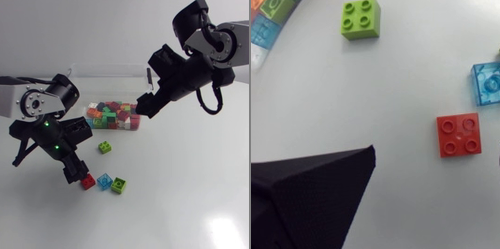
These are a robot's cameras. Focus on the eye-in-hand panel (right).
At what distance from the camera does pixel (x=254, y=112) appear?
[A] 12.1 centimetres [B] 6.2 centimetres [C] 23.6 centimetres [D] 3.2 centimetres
C
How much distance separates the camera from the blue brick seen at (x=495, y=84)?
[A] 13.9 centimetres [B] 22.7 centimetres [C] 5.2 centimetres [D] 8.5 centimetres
A
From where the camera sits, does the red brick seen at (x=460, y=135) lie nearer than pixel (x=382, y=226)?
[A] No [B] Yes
B
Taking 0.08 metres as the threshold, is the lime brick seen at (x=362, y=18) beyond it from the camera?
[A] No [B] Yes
B
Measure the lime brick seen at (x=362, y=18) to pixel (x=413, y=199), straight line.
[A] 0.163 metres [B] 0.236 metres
A
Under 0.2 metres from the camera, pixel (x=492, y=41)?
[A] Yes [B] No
A
